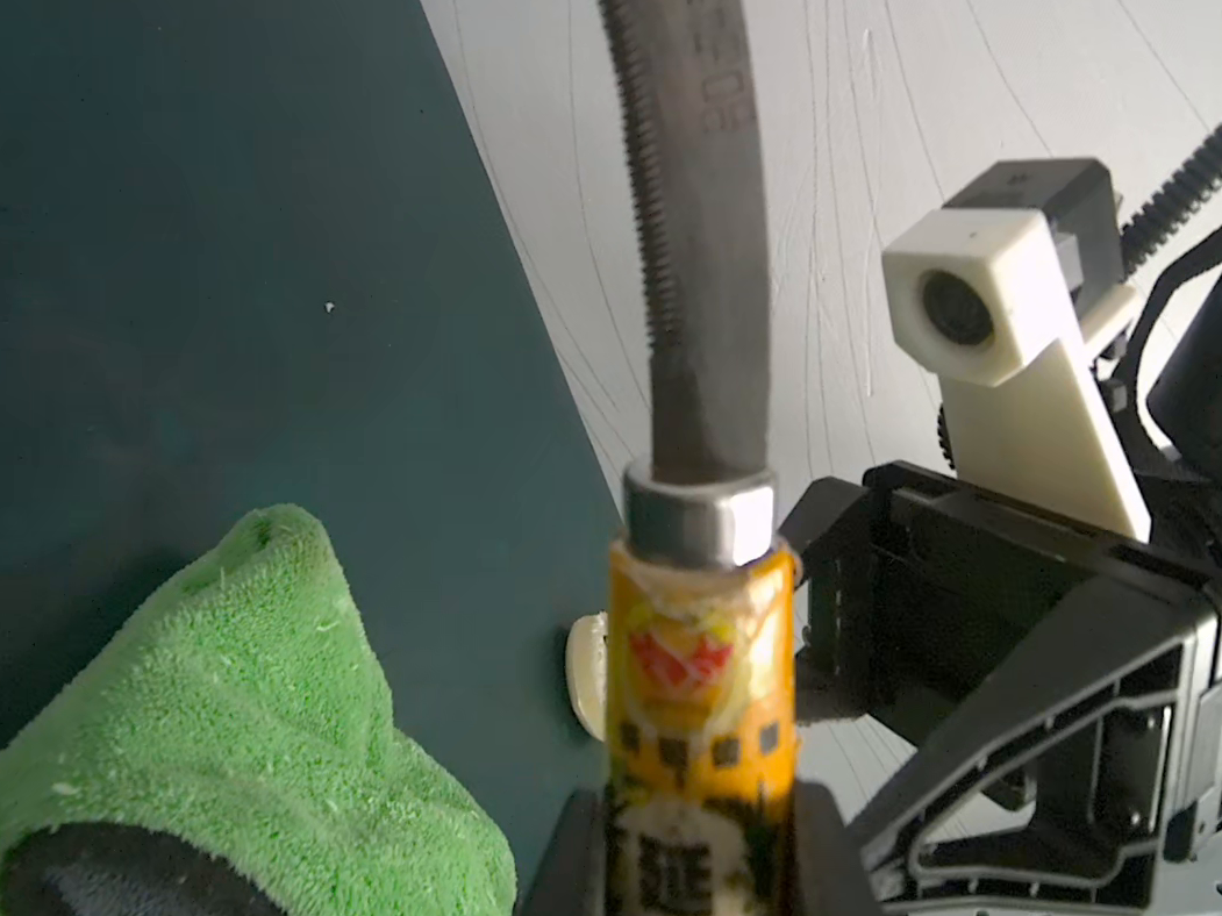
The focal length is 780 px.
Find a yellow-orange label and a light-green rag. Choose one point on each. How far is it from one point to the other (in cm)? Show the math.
Yellow-orange label: pixel (697, 629), depth ≈ 6.8 cm
Light-green rag: pixel (216, 741), depth ≈ 17.7 cm
Gap in the image plane ≈ 12.0 cm
Depth gap = 17.7 − 6.8 = 10.9 cm
Distance = √(gap in the image plane² + depth gap²) = √(12.0² + 10.9²) = 16.2 cm
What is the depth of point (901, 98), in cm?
59.0
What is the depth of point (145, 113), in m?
0.272
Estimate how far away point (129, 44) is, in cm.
27.5
